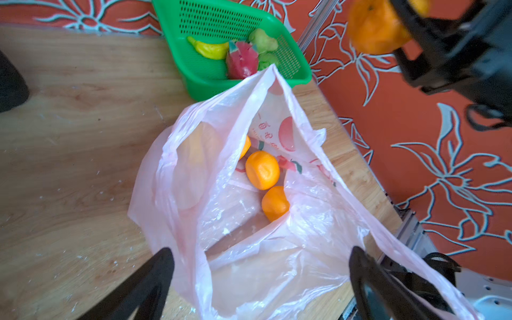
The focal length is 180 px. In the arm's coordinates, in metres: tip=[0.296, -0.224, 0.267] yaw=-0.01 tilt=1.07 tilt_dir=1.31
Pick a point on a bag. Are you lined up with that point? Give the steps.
Bag: at (285, 264)
Spot straight below the gripper: (191, 267)
Offset right in the image ≈ 0.135 m
Offset up in the image ≈ 0.003 m
Image right, in the arm's axes = (cos(yaw), sin(yaw)) = (cos(-0.01), sin(-0.01)) = (1.000, -0.010)
Image up, in the arm's axes = (-sin(yaw), cos(yaw)) = (0.010, 1.000)
Move = offset right * image right + offset up * image up = 0.135 * (1.000, -0.010) + 0.003 * (0.010, 1.000) = (0.135, 0.002) m
Goal = tip + move = (0.296, -0.224) + (0.135, 0.002) = (0.431, -0.222) m
Distance to move = sqrt(0.135^2 + 0.002^2) = 0.135 m
Lined up (within 0.02 m)? 0.135 >= 0.02, so no
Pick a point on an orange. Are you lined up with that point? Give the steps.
Orange: at (262, 167)
Spot straight below the gripper: (191, 267)
Offset right in the image ≈ 0.094 m
Offset up in the image ≈ 0.158 m
Image right, in the arm's axes = (cos(yaw), sin(yaw)) = (cos(-0.01), sin(-0.01)) = (1.000, -0.010)
Image up, in the arm's axes = (-sin(yaw), cos(yaw)) = (0.010, 1.000)
Move = offset right * image right + offset up * image up = 0.094 * (1.000, -0.010) + 0.158 * (0.010, 1.000) = (0.096, 0.157) m
Goal = tip + move = (0.296, -0.224) + (0.096, 0.157) = (0.392, -0.067) m
Distance to move = sqrt(0.096^2 + 0.157^2) = 0.184 m
Lined up (within 0.02 m)? 0.184 >= 0.02, so no
